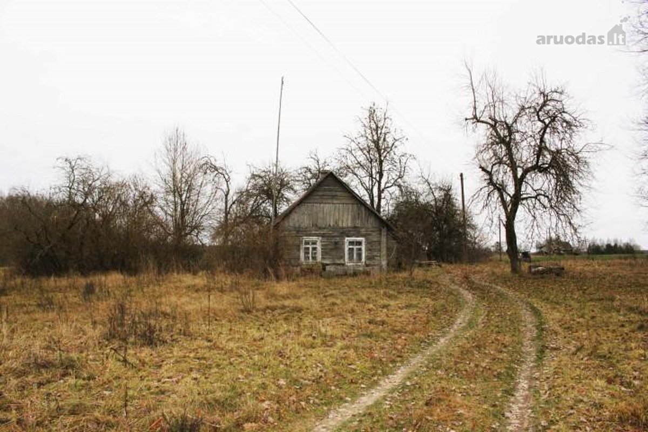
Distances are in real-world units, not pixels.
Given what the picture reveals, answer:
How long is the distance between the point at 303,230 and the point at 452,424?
23.8m

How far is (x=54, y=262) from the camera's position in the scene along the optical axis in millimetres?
29375

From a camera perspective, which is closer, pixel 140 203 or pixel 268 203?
pixel 140 203

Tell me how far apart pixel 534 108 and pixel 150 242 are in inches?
1012

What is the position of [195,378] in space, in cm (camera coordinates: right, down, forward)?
(-229, 290, 802)

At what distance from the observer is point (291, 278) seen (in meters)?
24.5

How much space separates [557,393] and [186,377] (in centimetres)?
634

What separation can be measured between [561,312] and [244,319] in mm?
10303

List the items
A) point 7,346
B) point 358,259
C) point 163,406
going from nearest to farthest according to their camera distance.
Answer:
point 163,406 → point 7,346 → point 358,259

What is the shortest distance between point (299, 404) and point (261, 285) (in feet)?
47.7

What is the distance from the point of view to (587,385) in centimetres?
772

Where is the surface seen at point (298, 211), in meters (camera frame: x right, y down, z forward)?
(-1.67, -0.30, 29.78)

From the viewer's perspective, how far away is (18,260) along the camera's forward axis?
94.8 feet

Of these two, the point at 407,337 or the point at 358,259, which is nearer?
the point at 407,337

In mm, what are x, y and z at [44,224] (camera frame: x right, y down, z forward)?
(-18049, 540, 28906)

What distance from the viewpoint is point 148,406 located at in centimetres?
654

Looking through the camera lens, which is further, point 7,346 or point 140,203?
point 140,203

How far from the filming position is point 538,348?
1062 cm

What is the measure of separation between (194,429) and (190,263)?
2502 cm

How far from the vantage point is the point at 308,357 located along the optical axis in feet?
31.0

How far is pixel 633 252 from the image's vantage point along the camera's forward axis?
165 ft

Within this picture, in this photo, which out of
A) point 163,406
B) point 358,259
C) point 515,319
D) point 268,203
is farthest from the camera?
point 268,203

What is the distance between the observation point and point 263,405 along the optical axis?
676cm
